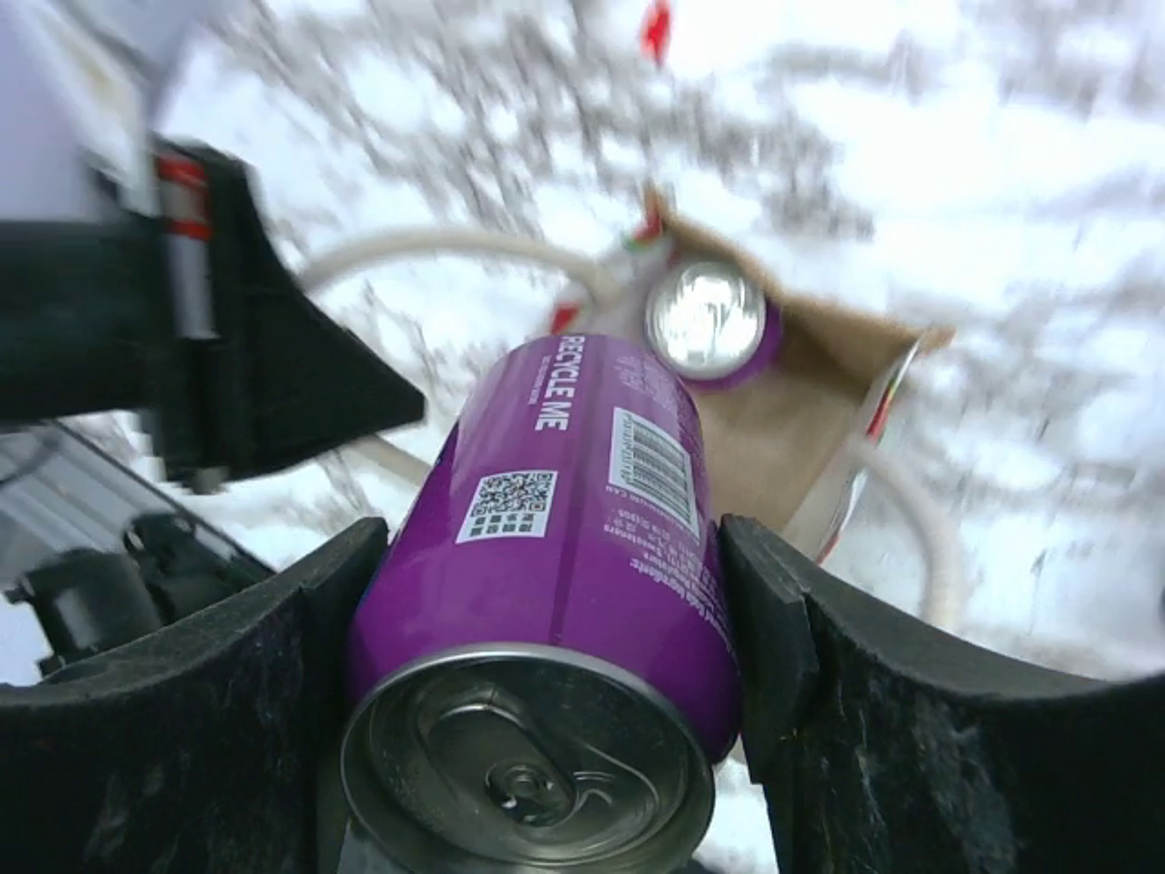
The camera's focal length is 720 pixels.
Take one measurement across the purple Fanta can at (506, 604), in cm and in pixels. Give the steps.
Actual size ≈ 5.5 cm
Edges: (361, 604), (723, 604)
Size in pixels = 723 − 361 = 362 px
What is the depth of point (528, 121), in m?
0.48
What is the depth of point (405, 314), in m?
0.50
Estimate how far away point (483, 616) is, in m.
0.09
